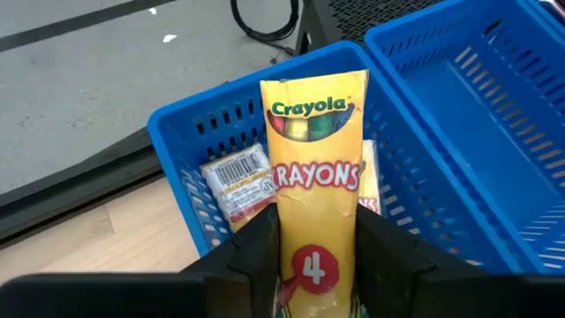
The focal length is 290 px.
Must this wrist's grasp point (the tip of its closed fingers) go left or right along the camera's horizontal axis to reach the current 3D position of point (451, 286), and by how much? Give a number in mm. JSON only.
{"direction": "right", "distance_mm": 18}

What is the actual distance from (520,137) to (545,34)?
0.067m

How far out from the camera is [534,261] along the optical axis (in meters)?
0.119

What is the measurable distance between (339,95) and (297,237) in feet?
0.153

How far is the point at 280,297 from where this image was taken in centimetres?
9.2

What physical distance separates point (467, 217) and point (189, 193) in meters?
0.125

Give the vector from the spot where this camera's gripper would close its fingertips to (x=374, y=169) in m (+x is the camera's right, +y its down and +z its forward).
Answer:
(0.034, -0.015, 0.031)

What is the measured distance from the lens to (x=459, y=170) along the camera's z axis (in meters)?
0.130

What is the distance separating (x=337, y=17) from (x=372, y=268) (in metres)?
0.173

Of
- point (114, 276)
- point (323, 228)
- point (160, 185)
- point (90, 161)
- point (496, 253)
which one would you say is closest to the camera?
point (114, 276)

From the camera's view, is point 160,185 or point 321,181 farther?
point 160,185

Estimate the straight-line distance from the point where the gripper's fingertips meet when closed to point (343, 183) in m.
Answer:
0.026

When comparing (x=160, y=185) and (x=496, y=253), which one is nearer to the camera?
(x=496, y=253)

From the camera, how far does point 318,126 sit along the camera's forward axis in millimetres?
90

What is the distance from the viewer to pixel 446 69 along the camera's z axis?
21.5 cm

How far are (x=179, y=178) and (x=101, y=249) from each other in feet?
0.269

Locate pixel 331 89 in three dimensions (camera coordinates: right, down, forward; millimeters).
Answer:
(15, -23, 92)

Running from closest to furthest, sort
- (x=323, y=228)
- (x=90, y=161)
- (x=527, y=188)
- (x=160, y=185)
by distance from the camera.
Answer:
1. (x=323, y=228)
2. (x=90, y=161)
3. (x=160, y=185)
4. (x=527, y=188)

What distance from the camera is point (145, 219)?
163 mm

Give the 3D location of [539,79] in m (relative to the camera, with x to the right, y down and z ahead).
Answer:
(0.163, -0.053, 0.181)

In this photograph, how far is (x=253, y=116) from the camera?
150 millimetres

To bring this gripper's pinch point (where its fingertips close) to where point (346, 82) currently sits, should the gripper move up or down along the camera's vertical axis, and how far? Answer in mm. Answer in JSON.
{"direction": "up", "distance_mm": 44}

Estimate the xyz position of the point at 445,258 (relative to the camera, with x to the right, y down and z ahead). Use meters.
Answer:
(0.035, 0.021, 0.063)

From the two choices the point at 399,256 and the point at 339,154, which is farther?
the point at 339,154

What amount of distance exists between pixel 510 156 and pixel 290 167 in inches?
7.42

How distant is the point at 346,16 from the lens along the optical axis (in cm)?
19.6

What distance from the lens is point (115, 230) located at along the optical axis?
159 millimetres
